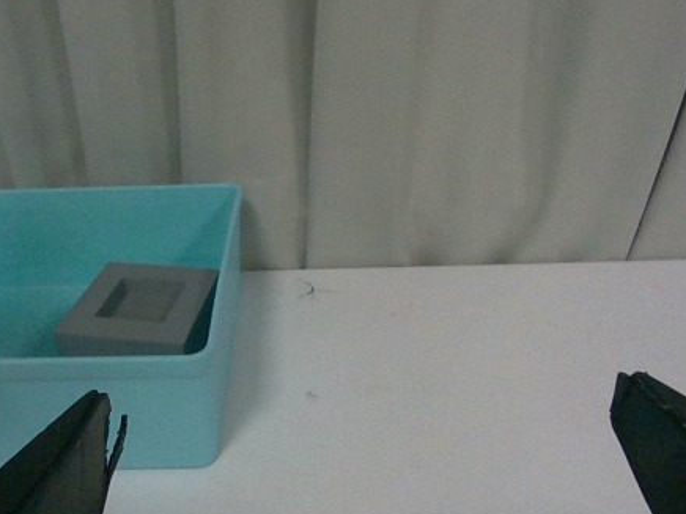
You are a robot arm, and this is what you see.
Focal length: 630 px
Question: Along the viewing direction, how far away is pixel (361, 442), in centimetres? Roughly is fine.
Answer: The camera is 43 centimetres from pixel (361, 442).

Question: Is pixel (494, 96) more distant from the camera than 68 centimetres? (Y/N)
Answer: N

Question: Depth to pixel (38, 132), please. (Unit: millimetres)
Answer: 513 millimetres or so.

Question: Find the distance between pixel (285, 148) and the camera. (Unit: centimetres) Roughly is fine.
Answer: Looks like 54 centimetres.

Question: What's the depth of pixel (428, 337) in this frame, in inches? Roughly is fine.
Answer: Somewhere near 21 inches.

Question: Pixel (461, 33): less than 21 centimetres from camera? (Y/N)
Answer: N

